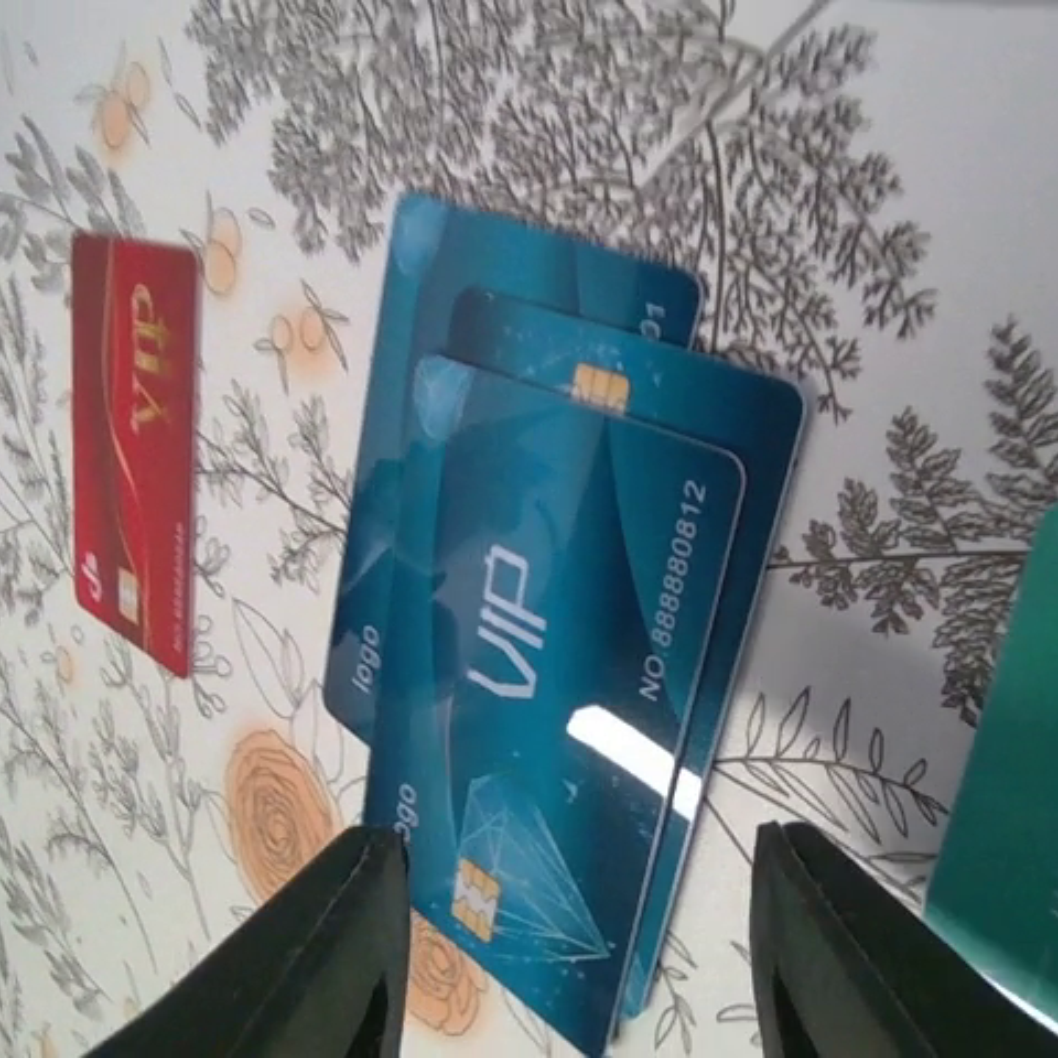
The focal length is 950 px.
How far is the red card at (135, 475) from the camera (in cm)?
20.0
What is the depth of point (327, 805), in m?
0.167
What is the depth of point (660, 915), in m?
0.119
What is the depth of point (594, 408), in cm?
11.5
